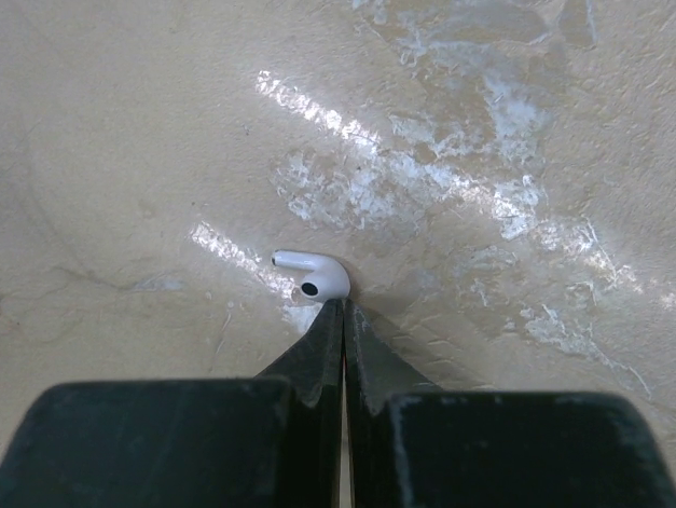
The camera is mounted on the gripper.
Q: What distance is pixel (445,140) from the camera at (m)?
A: around 0.147m
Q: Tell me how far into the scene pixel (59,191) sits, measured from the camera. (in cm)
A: around 18.7cm
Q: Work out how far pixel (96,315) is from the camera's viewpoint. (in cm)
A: around 18.3cm
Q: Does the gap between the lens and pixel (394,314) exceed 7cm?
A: yes
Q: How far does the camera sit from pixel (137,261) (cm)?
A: around 17.8cm
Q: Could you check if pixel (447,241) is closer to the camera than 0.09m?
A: no
